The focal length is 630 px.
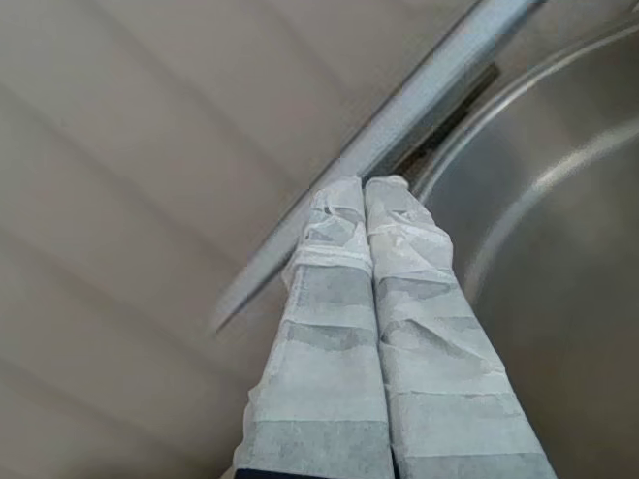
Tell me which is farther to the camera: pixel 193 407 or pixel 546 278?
pixel 193 407

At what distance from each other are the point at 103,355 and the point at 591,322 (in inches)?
13.24

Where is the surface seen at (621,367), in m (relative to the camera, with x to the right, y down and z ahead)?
(0.173, 0.074, 0.364)

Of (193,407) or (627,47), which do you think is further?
(193,407)

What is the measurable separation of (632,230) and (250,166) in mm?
254

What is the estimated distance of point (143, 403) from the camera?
495 millimetres

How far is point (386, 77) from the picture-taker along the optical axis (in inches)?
18.29

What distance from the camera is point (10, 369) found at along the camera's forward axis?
0.437 m

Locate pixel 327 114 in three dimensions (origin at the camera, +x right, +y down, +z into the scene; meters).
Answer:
(0.005, -0.091, 0.459)

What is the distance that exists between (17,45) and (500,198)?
1.038 feet

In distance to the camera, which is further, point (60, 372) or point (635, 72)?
point (60, 372)

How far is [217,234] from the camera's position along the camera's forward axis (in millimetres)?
464

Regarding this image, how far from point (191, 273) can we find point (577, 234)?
0.888 ft

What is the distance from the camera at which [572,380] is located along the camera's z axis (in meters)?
0.379

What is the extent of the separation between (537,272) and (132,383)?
308mm

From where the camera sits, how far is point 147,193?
42.7cm

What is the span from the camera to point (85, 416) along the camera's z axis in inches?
18.79

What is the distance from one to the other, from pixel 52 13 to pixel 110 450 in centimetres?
32.9

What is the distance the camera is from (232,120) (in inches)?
16.97

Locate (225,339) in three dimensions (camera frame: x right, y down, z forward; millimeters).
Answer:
(-75, 80, 503)

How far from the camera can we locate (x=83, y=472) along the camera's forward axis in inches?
19.47
